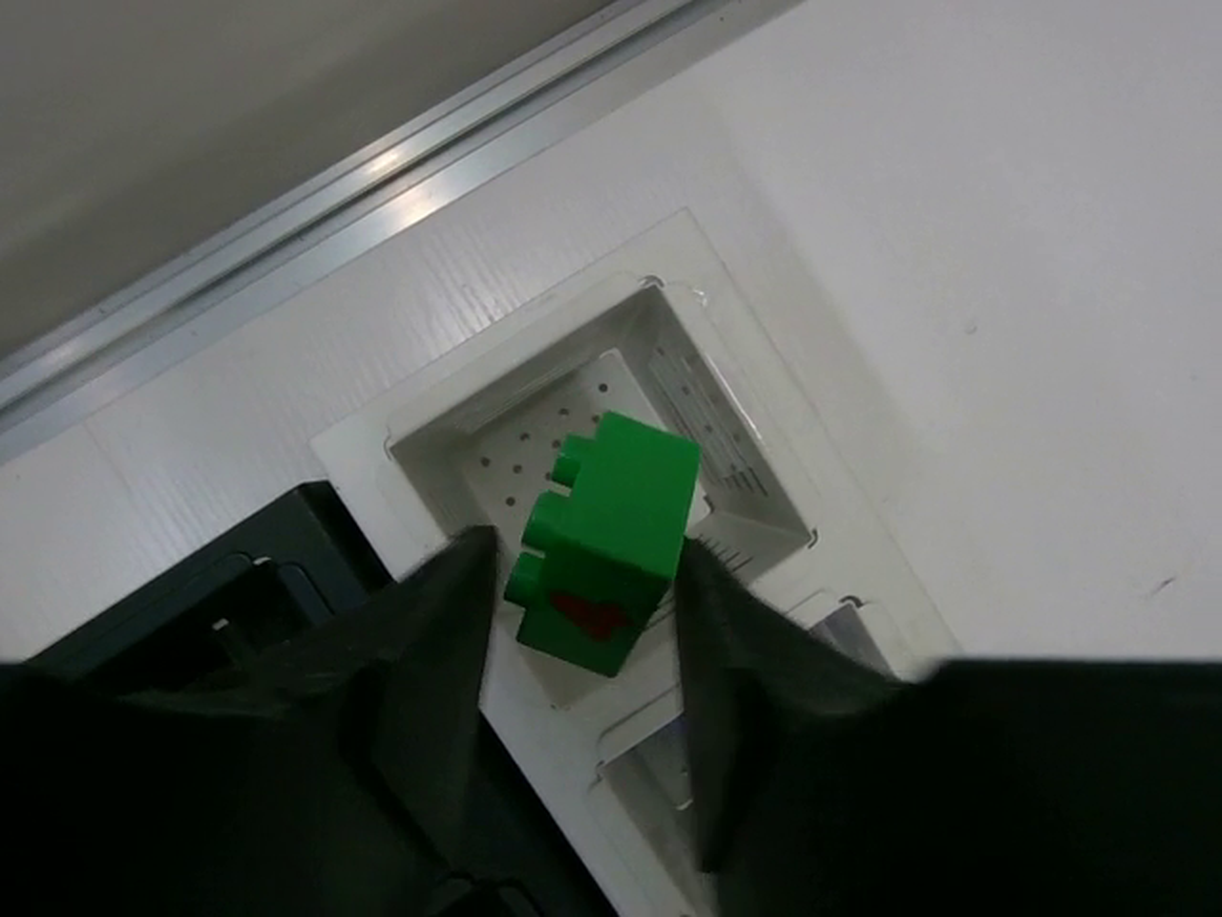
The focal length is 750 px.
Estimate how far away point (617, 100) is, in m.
0.321
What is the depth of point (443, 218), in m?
0.304
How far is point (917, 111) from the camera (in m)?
0.318
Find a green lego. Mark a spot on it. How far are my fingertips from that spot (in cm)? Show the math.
Where the fingertips would meet: pixel (580, 549), depth ≈ 14.9 cm
Green lego: pixel (608, 539), depth ≈ 12.7 cm
Ahead = object depth - fingertip depth = 12.7 - 14.9 = -2.2 cm
Right of the fingertips ≈ 0.6 cm
Down from the fingertips ≈ -0.4 cm
Straight-line distance = √(ahead² + right² + down²) = √((-2.2)² + 0.6² + (-0.4)²) = 2.3 cm
